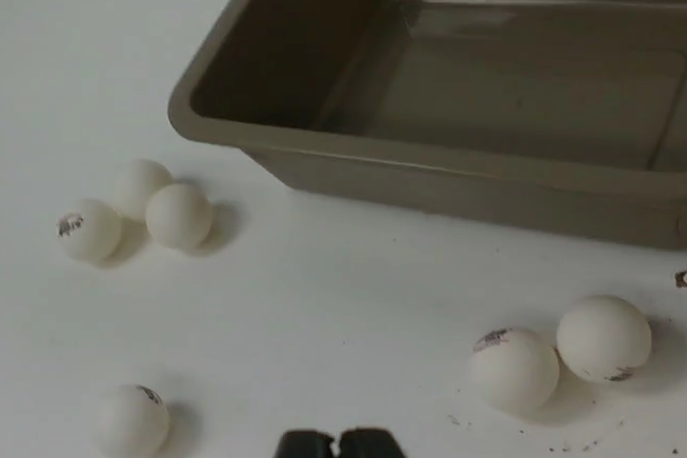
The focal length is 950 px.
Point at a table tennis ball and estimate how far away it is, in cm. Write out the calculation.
Position in the image: (603, 336)
Endpoints: (557, 339), (651, 339)
Apparent size = 651 - 557 = 94 px
True size ≈ 4.0 cm
Depth = focal length × true size / apparent size = 950 × 4.0 / 94 = 40.4 cm
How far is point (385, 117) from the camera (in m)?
0.593
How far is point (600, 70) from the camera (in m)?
0.550
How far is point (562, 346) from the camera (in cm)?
43.2
